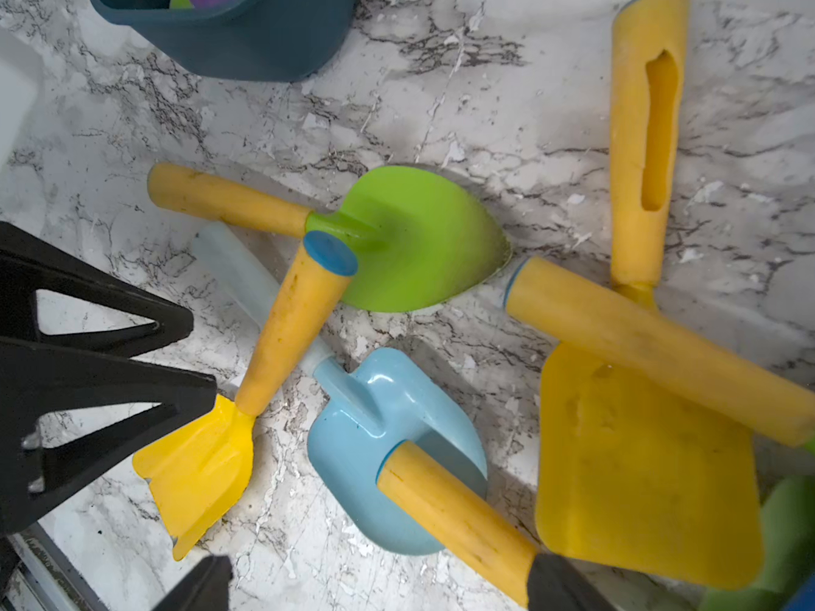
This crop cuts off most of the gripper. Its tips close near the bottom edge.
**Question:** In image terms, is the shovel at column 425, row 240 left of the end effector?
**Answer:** no

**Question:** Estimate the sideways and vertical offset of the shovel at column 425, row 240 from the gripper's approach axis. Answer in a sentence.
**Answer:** It's 2.7 cm right and 4.2 cm up.

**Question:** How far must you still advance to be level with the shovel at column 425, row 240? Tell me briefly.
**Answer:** Approx. 14.6 cm.

